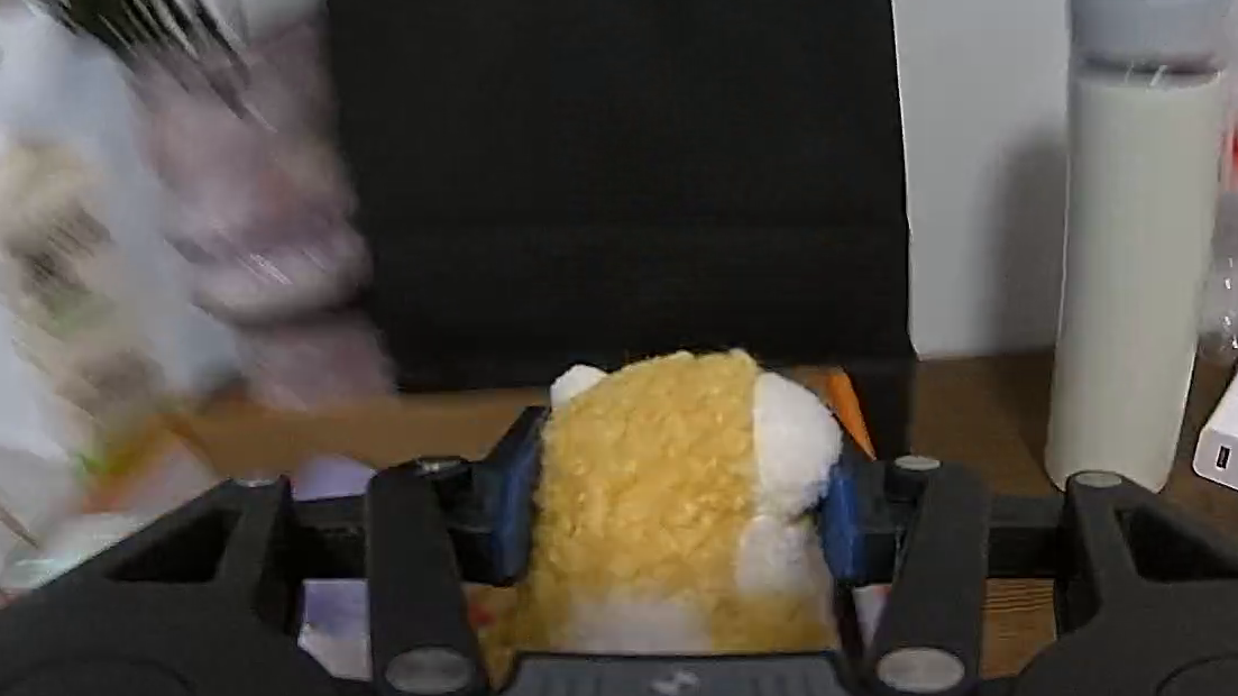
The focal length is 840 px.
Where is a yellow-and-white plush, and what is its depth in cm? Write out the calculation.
Location: (685, 469)
Opposite edges: (538, 497), (813, 507)
Span in pixels = √((813 − 538)² + (507 − 497)²) = 275 px
Real span ≈ 3.7 cm
Depth = focal length × real span / span in pixels = 840 × 3.7 / 275 = 11.3 cm
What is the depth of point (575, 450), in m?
0.112
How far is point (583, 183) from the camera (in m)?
0.351
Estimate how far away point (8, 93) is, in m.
0.541
